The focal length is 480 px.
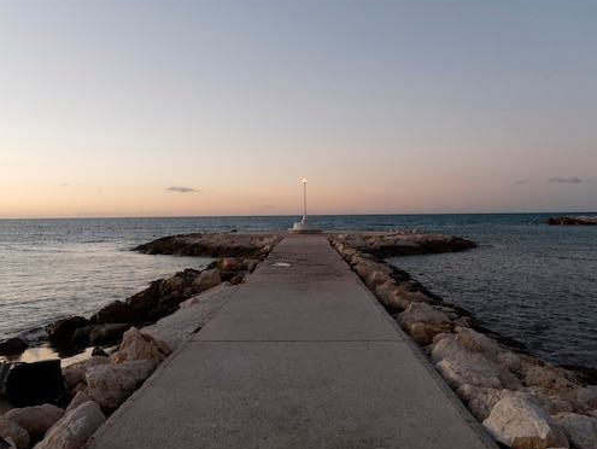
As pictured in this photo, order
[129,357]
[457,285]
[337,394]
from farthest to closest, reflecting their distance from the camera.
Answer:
[457,285] → [129,357] → [337,394]

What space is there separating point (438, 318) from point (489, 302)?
24.1ft

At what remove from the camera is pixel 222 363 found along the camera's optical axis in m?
4.84

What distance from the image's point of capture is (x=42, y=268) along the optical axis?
2346cm

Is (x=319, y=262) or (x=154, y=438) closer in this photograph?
(x=154, y=438)

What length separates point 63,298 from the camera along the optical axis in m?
14.9

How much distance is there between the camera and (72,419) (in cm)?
350

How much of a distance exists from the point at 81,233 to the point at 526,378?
254 feet

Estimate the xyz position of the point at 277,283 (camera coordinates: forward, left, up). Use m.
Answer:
(10.25, 0.44, -1.25)

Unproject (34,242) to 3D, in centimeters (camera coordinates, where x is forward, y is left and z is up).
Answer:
(4992, 2780, -186)

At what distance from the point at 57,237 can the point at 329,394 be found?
66466 millimetres

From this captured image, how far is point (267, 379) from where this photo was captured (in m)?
4.35

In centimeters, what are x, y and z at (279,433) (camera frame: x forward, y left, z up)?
(329, 13, -145)

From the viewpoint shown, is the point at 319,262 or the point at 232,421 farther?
the point at 319,262

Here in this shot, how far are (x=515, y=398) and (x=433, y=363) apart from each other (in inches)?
70.4

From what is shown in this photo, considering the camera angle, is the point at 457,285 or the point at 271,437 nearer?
the point at 271,437

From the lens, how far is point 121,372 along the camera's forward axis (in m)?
4.59

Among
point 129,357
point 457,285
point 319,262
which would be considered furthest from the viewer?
point 457,285

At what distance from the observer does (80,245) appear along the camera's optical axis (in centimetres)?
4322

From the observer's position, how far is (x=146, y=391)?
4116mm

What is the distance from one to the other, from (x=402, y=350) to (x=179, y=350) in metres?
2.50

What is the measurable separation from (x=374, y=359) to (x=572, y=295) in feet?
42.2

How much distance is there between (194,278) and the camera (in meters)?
15.5
